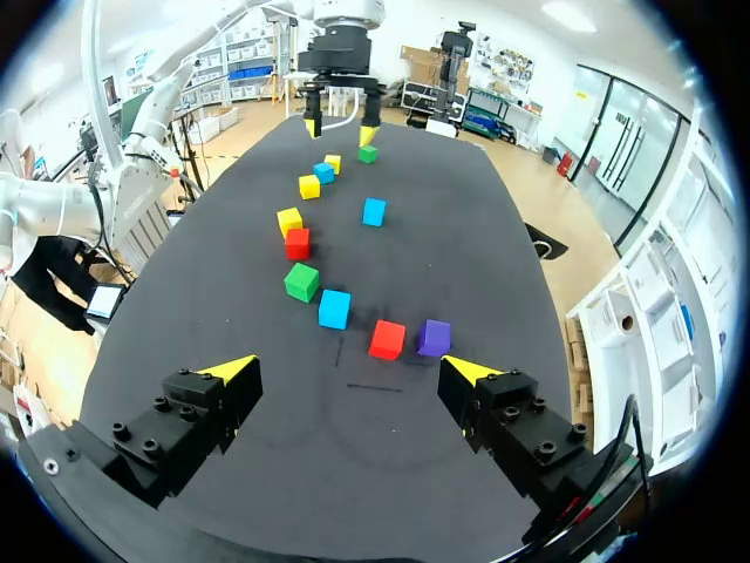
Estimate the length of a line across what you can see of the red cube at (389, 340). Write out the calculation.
Physical size ≈ 3.3 cm
Endpoints: (371, 337), (403, 344)
Size in the image = √((403 - 371)² + (344 - 337)²) = 33 px
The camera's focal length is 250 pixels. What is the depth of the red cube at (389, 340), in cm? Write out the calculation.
Depth = focal length × physical size / size in the image = 250 × 3.3 / 33 = 25.0 cm
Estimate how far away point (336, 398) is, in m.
0.224
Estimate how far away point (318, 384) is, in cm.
23.1
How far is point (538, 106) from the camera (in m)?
2.538
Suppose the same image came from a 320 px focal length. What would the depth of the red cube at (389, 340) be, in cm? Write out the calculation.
Depth = focal length × physical size / size in the image = 320 × 3.3 / 33 = 32.0 cm
